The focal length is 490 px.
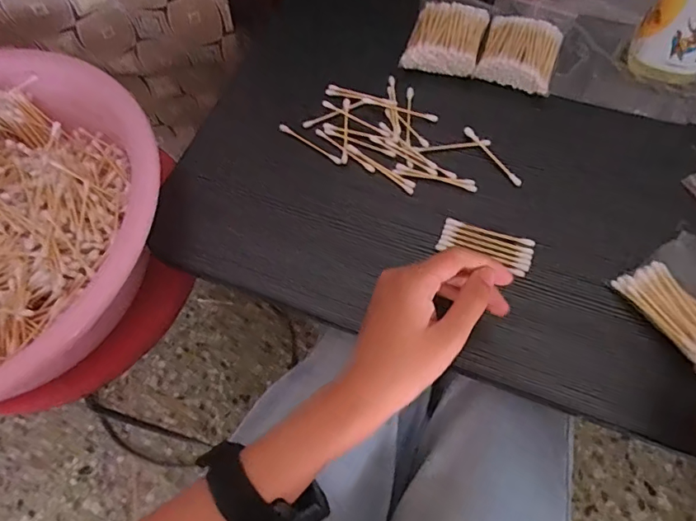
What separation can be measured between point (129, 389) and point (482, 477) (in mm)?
717

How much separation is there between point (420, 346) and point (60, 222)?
1.034 feet

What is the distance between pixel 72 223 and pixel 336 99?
254 mm

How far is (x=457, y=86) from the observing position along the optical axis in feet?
1.492

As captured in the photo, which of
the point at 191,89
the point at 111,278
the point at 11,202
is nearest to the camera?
the point at 111,278

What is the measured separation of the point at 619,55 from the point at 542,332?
0.289 meters

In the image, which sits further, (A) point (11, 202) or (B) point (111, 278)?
(A) point (11, 202)

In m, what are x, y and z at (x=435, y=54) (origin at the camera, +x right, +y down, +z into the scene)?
(0.081, -0.190, 0.449)

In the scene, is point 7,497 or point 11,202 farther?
point 7,497

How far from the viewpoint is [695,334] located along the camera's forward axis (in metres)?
0.327

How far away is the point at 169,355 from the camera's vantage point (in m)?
0.893

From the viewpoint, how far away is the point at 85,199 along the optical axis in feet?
1.335

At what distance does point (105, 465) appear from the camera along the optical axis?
31.84 inches

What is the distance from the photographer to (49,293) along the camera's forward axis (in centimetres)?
38.3

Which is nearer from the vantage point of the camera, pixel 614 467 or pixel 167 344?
pixel 614 467

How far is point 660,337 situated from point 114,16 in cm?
63.4

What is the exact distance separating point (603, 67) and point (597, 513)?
645mm

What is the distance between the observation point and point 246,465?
0.916ft

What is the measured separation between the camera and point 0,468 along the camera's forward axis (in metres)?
0.820

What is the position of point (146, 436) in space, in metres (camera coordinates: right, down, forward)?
(-0.338, 0.295, 0.816)

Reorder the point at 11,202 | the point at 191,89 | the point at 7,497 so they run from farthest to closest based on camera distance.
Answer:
the point at 7,497
the point at 191,89
the point at 11,202

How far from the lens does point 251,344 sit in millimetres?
891

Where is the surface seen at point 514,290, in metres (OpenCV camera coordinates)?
(0.124, 0.023, 0.365)
